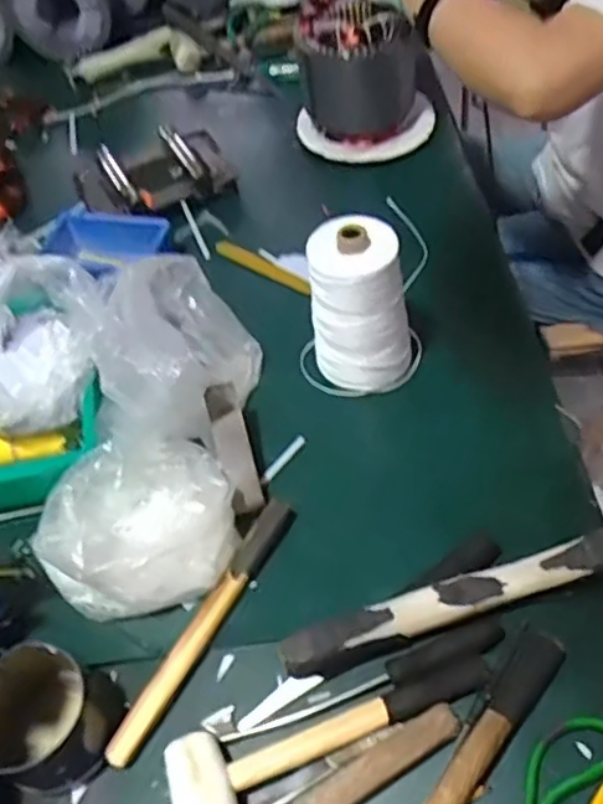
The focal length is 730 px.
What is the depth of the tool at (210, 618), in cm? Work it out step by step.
Edges: (285, 503), (110, 766)
Physical size across the line of sight ≈ 27.8 cm
Apparent size = √((285 − 110)² + (766 − 503)²) = 316 px
Distance from the camera = focal length × physical size ÷ apparent size = 730 × 27.8 ÷ 316 = 64.2 cm
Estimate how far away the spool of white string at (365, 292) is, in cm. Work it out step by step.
Edges: (347, 215), (366, 393)
Physical size across the line of sight ≈ 18.5 cm
Apparent size = √((366 − 347)² + (393 − 215)²) = 179 px
Distance from the camera = focal length × physical size ÷ apparent size = 730 × 18.5 ÷ 179 = 75.4 cm
